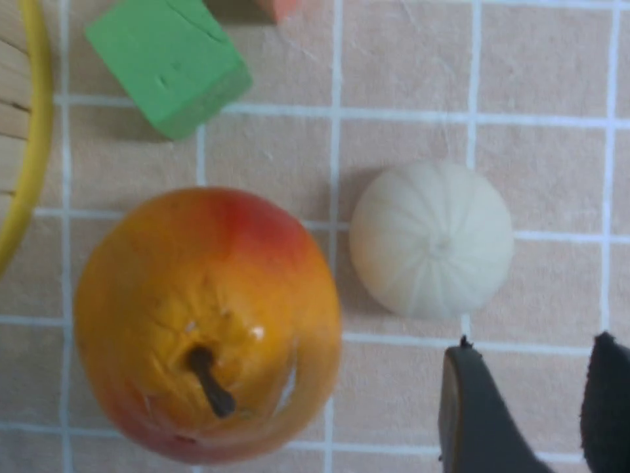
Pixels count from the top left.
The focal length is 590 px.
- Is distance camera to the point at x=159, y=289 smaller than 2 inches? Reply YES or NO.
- NO
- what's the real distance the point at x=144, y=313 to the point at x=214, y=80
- 3.0 inches
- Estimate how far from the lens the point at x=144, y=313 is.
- 5.5 inches
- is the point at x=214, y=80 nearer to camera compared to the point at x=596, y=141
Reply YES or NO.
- YES
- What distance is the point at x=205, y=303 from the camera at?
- 5.4 inches
